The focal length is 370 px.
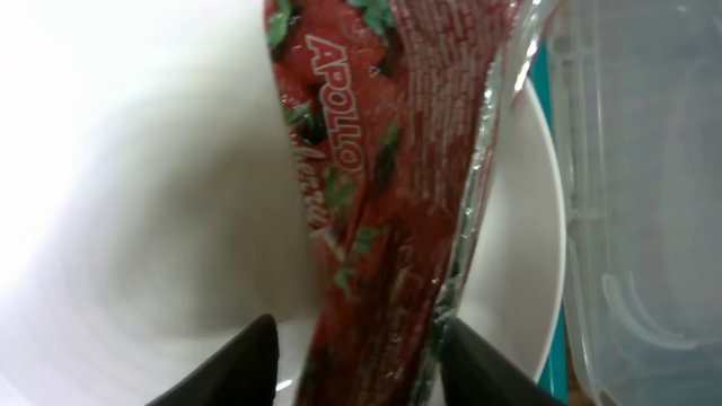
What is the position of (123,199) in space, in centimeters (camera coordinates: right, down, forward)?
(-6.3, -0.1, 9.8)

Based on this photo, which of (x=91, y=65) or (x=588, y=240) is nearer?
(x=91, y=65)

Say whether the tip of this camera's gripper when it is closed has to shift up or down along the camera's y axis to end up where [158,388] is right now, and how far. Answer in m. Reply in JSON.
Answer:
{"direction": "down", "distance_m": 0.020}

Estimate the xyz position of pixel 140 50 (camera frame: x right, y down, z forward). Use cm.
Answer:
(-5.3, -3.7, 8.8)

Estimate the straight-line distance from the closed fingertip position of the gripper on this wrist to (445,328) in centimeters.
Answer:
2.2

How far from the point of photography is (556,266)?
92 millimetres

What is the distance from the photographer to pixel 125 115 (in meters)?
0.093

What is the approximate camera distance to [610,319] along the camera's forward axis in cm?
11.3

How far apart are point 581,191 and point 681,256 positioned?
0.136 feet

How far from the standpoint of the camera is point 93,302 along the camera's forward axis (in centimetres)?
10.1

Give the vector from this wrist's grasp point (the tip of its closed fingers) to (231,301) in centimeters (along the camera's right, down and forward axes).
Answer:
(-3.6, -0.6, 1.1)

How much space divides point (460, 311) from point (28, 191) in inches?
4.73

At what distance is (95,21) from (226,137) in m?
0.038

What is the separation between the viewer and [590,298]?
111 mm

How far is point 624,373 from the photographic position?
0.382ft

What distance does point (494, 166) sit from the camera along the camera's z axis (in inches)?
3.51

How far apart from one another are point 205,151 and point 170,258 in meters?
0.032

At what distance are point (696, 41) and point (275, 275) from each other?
13.7cm

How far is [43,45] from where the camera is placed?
0.084 m

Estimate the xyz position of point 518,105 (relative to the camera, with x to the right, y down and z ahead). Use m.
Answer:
(0.038, -0.022, 0.085)

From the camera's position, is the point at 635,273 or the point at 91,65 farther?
the point at 635,273

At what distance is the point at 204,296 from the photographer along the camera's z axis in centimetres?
10.5

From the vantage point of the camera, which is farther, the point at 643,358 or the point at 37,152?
the point at 643,358

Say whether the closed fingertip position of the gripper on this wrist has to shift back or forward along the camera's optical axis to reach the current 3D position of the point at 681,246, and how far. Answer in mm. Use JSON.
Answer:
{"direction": "forward", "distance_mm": 18}

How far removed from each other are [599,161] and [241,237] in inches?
4.18
